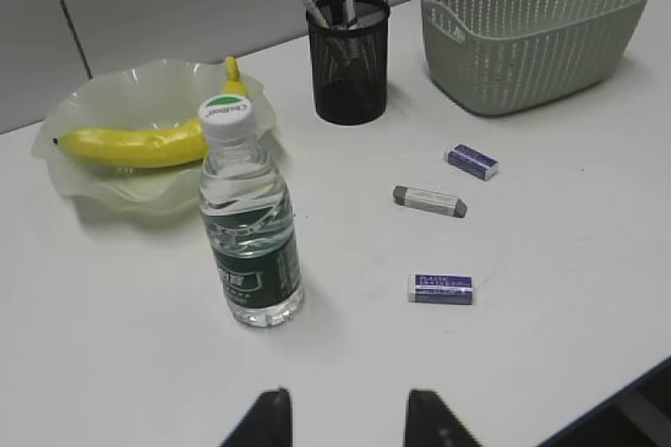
Question: Any idea how wide the bottle @ column 251, row 233 is, in cm?
Answer: Approximately 5.4 cm.

Question: Tell me how far into the scene the bottle @ column 251, row 233 sits, measured from the camera. In cm, please.
Answer: Approximately 36.3 cm.

